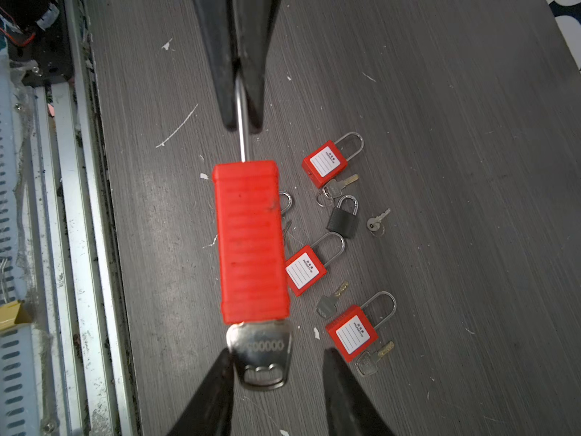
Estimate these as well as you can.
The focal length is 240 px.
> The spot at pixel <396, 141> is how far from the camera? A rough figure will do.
35 cm
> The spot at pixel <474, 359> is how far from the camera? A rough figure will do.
31 cm
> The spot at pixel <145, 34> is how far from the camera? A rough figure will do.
34 cm
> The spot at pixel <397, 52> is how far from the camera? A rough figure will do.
37 cm
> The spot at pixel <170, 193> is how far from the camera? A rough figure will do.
31 cm
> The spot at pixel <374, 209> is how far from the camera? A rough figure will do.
33 cm
